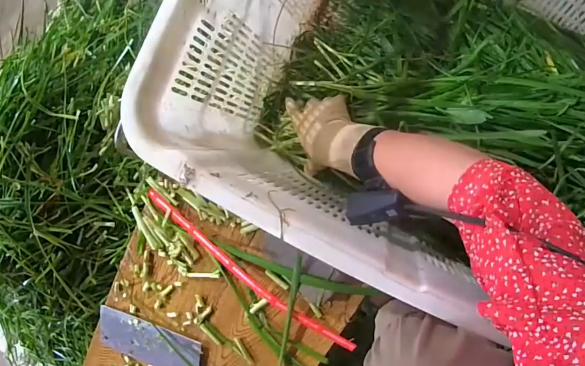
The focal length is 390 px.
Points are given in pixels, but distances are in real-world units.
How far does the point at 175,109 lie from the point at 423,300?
1.132 ft

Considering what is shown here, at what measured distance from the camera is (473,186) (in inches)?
12.03

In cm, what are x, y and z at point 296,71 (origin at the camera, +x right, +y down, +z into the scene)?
(0.9, -20.2, 69.5)

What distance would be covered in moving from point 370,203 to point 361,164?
4.6 centimetres

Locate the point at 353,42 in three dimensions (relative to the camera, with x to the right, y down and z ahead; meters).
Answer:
(0.108, -0.239, 0.644)

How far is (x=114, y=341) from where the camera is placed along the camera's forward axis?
1.727 ft

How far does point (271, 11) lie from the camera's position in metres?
0.572

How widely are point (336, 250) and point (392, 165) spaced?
118mm

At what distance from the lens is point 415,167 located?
388 millimetres

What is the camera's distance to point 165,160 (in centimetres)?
37.5

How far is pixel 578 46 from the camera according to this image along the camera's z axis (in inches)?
18.80

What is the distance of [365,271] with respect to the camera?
0.334 meters

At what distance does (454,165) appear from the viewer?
36.6 centimetres

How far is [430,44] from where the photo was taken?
1.854 ft

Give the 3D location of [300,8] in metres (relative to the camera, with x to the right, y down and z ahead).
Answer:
(0.019, -0.312, 0.661)

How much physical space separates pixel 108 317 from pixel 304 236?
0.373 m
